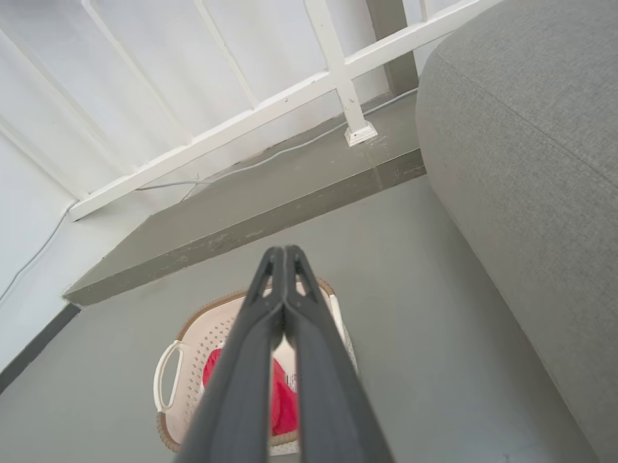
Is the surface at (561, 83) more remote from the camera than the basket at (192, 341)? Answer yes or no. no
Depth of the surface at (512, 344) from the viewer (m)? around 0.442 metres
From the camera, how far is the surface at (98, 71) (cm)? around 83.9 centimetres
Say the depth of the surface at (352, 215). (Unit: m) around 0.743 metres
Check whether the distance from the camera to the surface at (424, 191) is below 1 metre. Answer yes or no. yes
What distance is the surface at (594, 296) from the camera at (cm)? around 21.8 centimetres
